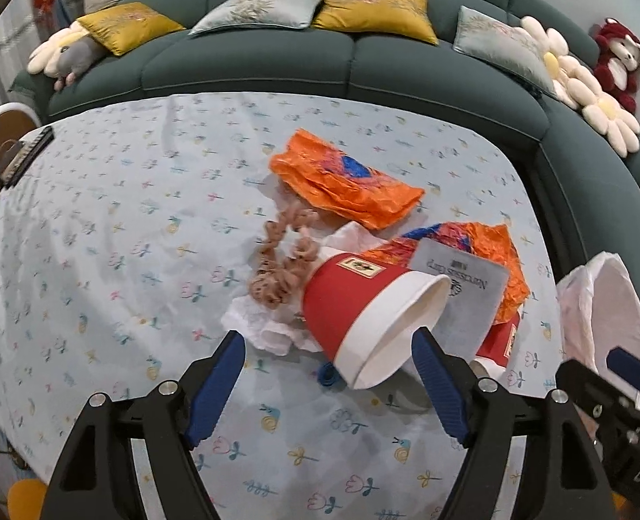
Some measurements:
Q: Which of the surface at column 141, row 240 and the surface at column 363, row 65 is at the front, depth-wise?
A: the surface at column 141, row 240
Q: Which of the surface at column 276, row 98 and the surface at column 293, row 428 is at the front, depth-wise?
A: the surface at column 293, row 428
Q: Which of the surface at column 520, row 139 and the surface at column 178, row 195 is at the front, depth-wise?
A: the surface at column 178, row 195
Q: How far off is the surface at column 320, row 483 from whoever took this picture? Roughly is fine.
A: roughly 6 inches
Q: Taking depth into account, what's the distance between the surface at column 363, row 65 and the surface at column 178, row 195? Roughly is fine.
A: roughly 26 inches
